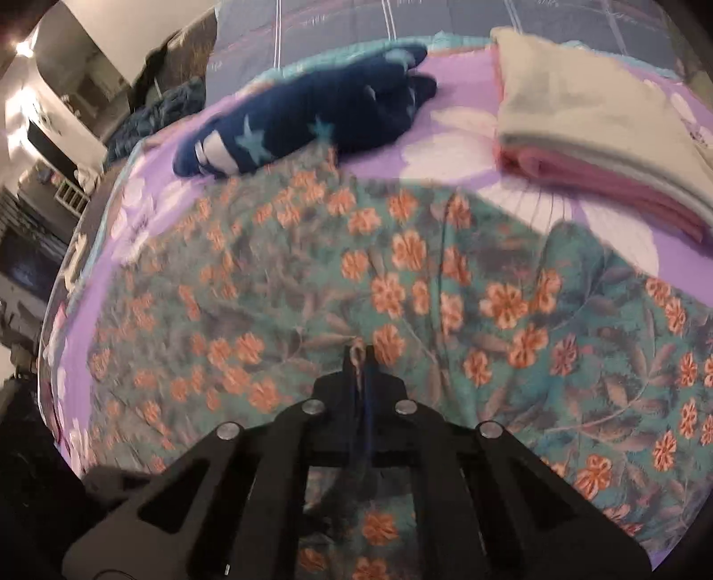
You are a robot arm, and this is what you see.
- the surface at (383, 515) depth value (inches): 3.3
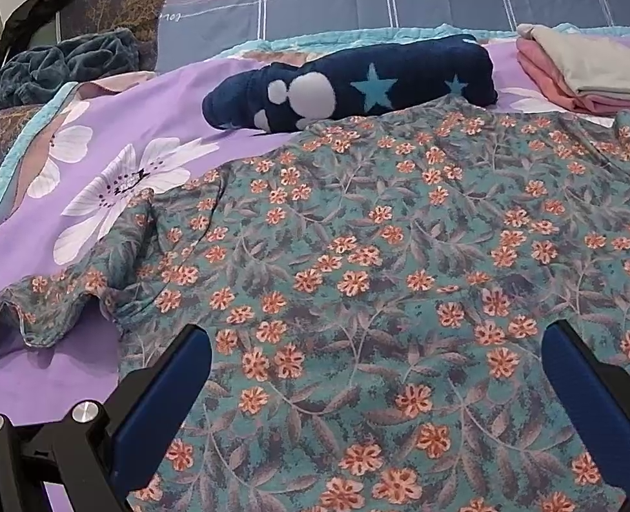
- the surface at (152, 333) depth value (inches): 10.2
